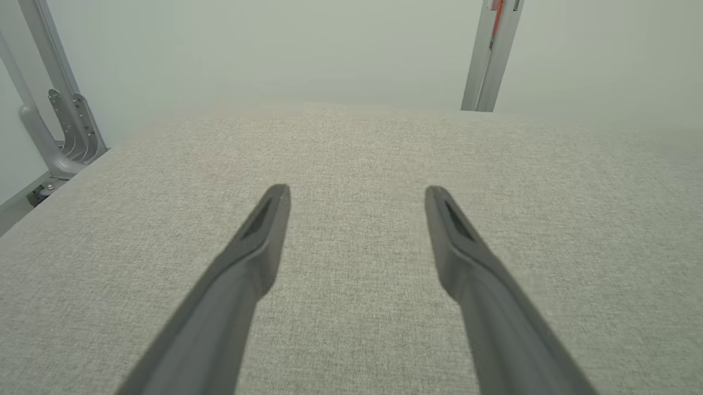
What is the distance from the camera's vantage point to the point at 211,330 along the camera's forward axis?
0.064 meters

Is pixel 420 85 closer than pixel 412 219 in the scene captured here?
No

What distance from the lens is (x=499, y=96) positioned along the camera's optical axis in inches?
29.44

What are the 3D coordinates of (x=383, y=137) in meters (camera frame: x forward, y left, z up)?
(0.383, -0.037, 0.070)

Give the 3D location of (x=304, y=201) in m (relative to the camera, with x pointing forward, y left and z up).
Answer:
(0.288, 0.041, -0.003)

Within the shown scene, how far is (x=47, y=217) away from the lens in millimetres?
285

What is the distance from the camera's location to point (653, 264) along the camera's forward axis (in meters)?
0.238

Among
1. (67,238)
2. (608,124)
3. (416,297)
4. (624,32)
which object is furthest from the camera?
(624,32)

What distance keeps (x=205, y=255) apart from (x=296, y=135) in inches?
7.42

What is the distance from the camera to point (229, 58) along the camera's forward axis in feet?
2.472

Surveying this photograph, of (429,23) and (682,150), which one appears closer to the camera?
(682,150)

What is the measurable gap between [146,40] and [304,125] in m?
0.610

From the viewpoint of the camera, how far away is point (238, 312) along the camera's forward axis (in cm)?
7.0

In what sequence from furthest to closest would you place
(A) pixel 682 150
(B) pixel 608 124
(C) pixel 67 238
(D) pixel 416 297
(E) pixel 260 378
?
1. (B) pixel 608 124
2. (A) pixel 682 150
3. (C) pixel 67 238
4. (D) pixel 416 297
5. (E) pixel 260 378

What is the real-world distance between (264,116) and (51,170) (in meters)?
0.736

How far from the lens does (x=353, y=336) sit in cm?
20.0

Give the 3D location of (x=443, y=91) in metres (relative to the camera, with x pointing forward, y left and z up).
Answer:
(0.750, -0.211, 0.245)

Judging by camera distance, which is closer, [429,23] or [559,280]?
[559,280]

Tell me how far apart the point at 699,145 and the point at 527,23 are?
0.392 m

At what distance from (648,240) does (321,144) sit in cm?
30.0

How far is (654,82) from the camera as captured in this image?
0.691m

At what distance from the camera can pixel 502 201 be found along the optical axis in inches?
11.37

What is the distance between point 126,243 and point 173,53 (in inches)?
26.76
